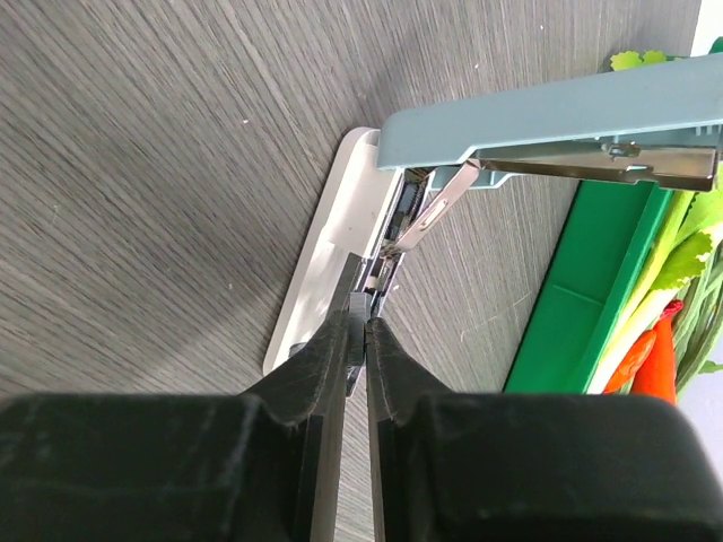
1. In terms of distance from the camera, does the spot at (x=507, y=215) exceed the spot at (x=43, y=272)? Format: JSON
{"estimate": true}
2. Depth to the spot at (x=397, y=383), please. Answer in cm. Format: JSON
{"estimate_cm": 8.6}
3. Report the depth value at the spot at (x=327, y=282). Answer in cm. Format: JSON
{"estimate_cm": 16.5}
4. Say the depth of the spot at (x=503, y=130). Answer in cm. Format: JSON
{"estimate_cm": 11.8}
